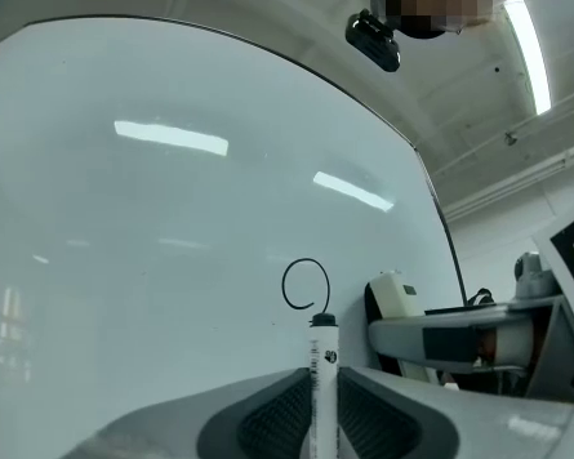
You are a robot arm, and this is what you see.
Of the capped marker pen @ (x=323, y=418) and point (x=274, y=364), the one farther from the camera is point (x=274, y=364).
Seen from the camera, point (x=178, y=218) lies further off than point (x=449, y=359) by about 8.2 cm.
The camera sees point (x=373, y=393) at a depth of 5.6 cm.
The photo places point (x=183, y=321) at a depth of 11.5 cm.
